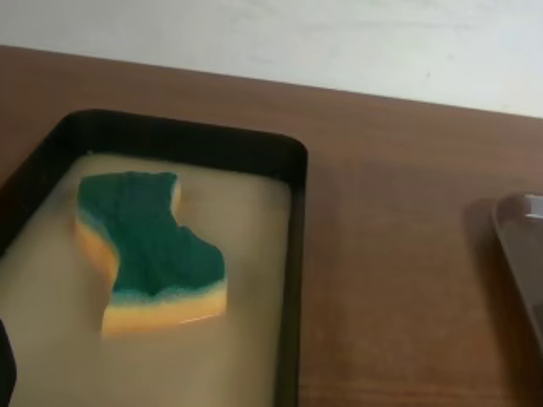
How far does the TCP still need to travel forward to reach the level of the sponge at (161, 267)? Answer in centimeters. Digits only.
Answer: 16.7
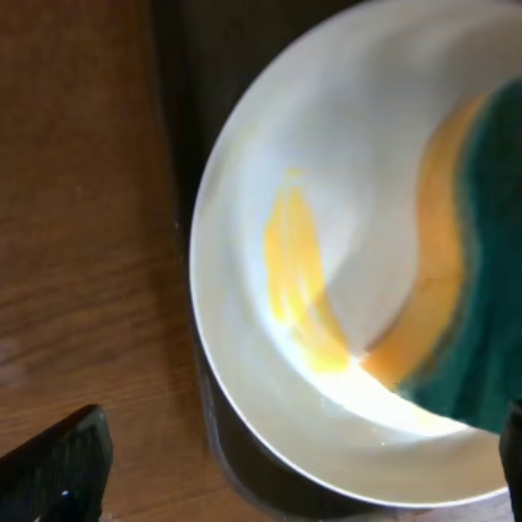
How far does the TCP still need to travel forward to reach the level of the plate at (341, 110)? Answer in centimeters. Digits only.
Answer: 11.3
